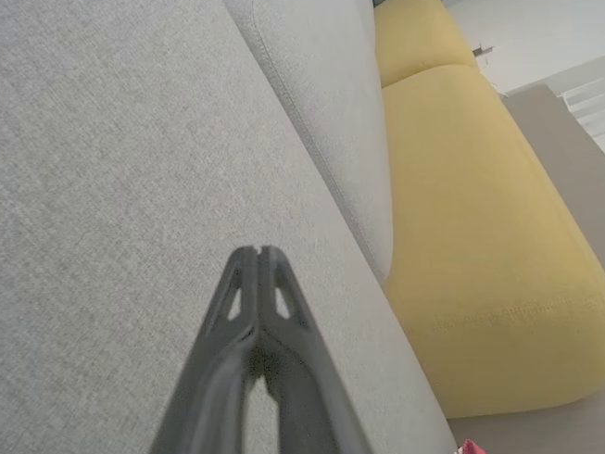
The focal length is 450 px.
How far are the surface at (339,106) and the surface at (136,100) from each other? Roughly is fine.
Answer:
Approximately 547 mm
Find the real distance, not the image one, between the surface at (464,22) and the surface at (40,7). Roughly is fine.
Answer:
Approximately 2967 mm
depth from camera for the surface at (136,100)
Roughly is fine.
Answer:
Approximately 216 mm
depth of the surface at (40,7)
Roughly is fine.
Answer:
Approximately 178 mm
